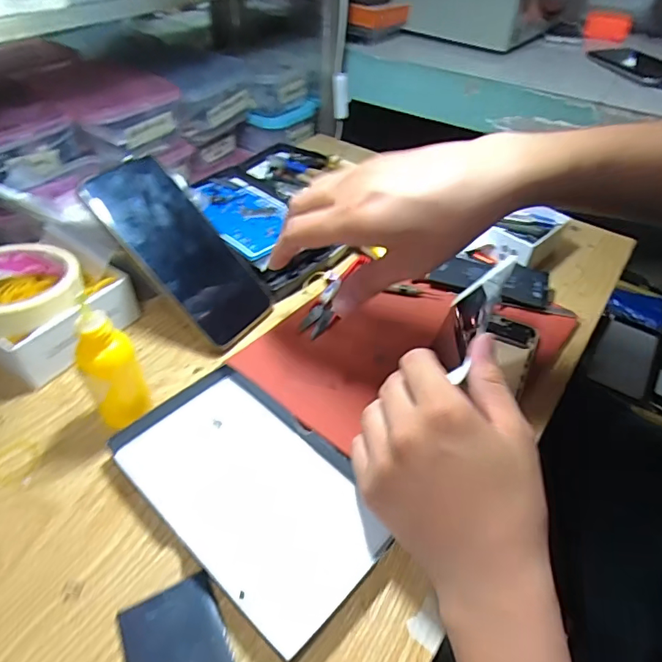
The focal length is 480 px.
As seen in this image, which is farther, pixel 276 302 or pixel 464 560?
pixel 276 302

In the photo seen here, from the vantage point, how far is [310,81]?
0.779 meters

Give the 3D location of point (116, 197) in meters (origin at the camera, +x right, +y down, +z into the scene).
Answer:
(-0.167, -0.104, 0.371)

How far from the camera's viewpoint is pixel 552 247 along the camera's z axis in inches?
20.03

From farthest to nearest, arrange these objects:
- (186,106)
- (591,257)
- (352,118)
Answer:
1. (352,118)
2. (186,106)
3. (591,257)

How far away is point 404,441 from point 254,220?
1.047 feet

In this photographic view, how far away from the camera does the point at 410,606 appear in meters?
0.263

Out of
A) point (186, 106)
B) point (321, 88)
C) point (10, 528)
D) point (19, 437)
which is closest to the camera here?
point (10, 528)

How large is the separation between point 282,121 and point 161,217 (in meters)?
0.406

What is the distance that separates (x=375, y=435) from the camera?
279 millimetres

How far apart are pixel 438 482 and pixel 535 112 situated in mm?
585

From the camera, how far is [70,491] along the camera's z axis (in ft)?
0.996

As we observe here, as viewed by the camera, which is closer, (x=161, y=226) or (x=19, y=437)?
(x=19, y=437)

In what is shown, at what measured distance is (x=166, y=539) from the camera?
284 millimetres

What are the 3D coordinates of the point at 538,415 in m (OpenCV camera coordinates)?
(0.154, 0.063, 0.356)

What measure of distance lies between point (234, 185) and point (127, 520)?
0.385 meters

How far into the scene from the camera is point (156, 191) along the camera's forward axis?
397 millimetres

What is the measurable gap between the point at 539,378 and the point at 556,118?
0.417m

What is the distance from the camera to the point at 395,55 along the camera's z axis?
0.790 metres

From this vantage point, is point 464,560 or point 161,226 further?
point 161,226

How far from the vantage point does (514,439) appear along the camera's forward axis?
0.250 m

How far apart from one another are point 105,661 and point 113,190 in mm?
311

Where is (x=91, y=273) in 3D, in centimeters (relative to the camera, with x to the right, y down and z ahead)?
(-19.6, -4.7, 39.0)
